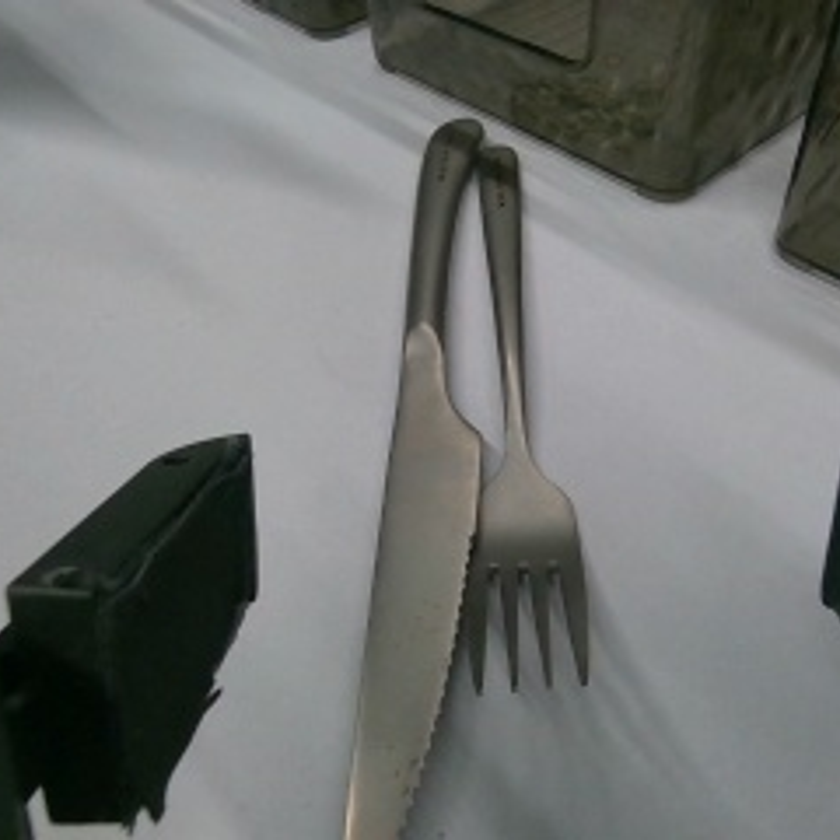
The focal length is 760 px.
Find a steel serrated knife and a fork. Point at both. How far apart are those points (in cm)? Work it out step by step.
Steel serrated knife: pixel (432, 488), depth ≈ 16.1 cm
Fork: pixel (523, 526), depth ≈ 15.5 cm
Gap across the image ≈ 2.0 cm
Depth gap = 16.1 - 15.5 = 0.6 cm
Total distance = √(gap across the image² + depth gap²) = √(2.0² + 0.6²) = 2.1 cm
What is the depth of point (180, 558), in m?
0.07
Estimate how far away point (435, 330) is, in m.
0.20
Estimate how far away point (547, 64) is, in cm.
23.2
